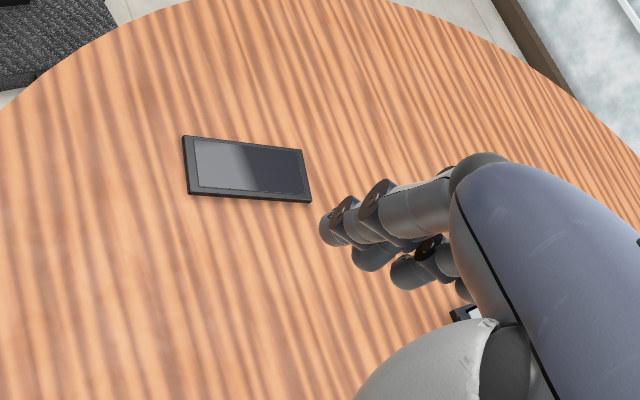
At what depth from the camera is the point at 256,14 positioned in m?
0.819

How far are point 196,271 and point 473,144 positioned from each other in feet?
1.690

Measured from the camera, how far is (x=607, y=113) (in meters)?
2.571

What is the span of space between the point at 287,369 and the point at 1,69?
3.700 ft

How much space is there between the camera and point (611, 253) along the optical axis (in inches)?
3.84

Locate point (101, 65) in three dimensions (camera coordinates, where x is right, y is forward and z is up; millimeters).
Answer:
(-238, 653, 146)

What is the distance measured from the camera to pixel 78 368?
1.635ft

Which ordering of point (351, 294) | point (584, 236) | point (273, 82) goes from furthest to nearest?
point (273, 82) > point (351, 294) > point (584, 236)

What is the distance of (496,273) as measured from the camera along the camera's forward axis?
106 mm

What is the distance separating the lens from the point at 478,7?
9.057ft

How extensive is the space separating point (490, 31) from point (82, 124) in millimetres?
2431

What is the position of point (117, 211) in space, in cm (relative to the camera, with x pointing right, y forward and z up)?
(-19.6, 58.2, -1.1)

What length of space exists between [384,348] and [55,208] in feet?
1.208

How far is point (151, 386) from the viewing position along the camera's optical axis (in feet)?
1.708

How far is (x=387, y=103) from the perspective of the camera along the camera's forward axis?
869 mm

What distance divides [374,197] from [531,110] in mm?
964

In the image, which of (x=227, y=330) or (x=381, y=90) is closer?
(x=227, y=330)

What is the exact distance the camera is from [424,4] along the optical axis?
2.533 m

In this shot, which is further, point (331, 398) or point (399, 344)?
point (399, 344)

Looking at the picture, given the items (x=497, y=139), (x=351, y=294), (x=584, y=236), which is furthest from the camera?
(x=497, y=139)

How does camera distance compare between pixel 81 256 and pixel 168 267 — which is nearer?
pixel 81 256

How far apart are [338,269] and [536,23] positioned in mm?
2486

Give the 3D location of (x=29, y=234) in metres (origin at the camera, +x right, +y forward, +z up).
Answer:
(-0.257, 0.530, -0.030)
